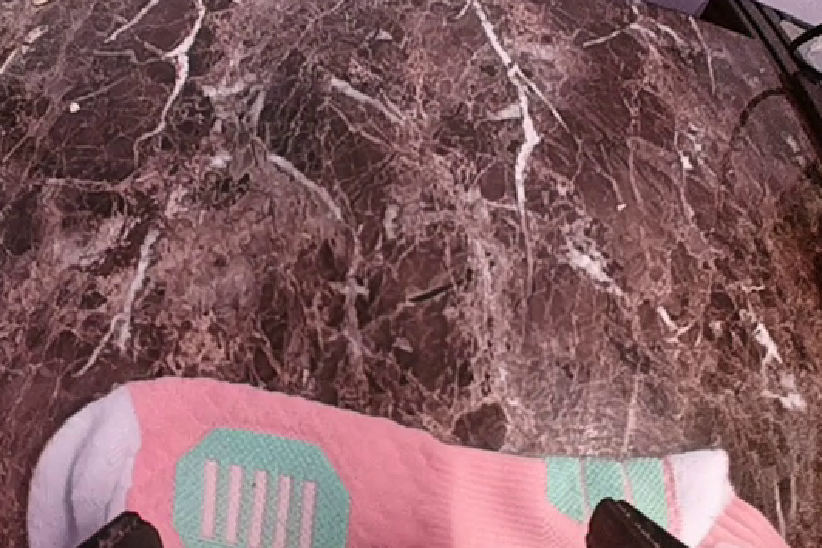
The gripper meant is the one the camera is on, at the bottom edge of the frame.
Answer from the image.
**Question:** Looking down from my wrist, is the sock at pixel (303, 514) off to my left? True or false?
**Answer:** true

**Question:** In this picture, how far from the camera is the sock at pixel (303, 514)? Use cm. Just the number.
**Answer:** 13.3

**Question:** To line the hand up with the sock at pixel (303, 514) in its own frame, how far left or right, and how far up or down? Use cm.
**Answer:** left 1.9 and down 3.0

